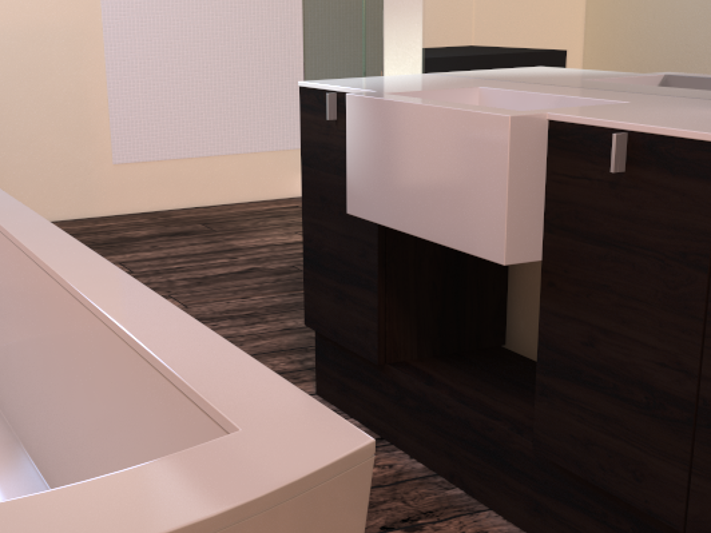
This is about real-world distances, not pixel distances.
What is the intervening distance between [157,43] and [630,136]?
4295 millimetres

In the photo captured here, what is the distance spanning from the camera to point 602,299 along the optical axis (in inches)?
81.3

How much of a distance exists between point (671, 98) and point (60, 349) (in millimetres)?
1259

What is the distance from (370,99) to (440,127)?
279mm

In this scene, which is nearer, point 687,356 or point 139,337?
point 139,337

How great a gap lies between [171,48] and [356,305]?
134 inches

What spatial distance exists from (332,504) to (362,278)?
5.78 ft

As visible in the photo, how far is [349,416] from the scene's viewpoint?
3.08m

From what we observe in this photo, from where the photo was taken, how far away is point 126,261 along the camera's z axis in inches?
194

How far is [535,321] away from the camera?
9.53ft

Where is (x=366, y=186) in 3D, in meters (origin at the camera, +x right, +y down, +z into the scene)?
(0.02, -0.17, 2.60)

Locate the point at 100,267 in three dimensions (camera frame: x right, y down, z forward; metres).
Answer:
(-0.40, 0.00, 1.86)

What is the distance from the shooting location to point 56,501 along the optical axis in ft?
3.23

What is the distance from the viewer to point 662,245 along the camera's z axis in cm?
192

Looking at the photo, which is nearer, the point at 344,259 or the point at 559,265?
the point at 559,265

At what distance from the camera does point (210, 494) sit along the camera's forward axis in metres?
1.00

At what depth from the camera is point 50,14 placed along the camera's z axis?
5.63 meters

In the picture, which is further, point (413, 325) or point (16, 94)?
point (16, 94)

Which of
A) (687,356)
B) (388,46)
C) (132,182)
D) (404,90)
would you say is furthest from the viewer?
(132,182)

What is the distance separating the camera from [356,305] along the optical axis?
290 centimetres

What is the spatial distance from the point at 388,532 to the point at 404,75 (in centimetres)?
127

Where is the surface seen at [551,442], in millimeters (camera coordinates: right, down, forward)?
(366, 332, 2253)

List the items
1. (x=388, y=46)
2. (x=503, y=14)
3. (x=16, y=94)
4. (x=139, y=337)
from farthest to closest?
(x=16, y=94)
(x=388, y=46)
(x=503, y=14)
(x=139, y=337)
